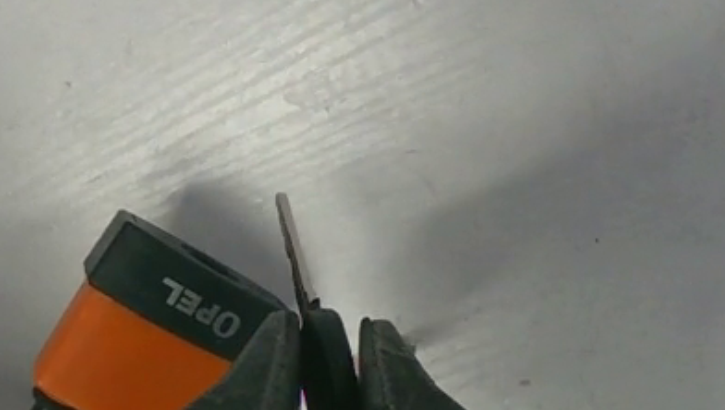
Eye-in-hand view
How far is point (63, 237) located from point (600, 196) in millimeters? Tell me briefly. Straight-line distance, point (63, 237) to point (600, 196): 133 mm.
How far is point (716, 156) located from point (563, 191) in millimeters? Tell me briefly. Straight-line distance, point (716, 156) to point (563, 191): 34 mm.
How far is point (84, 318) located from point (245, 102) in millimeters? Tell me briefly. Straight-line distance, point (84, 318) to point (245, 102): 62 mm.
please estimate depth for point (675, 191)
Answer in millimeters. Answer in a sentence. From where the picture was taken, point (675, 191) is about 181 mm away.
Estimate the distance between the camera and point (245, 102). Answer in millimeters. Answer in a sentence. From the lens, point (245, 102) is about 192 mm away.
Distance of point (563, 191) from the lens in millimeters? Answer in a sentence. Point (563, 191) lies at roughly 184 mm from the camera.
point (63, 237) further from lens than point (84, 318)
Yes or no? yes
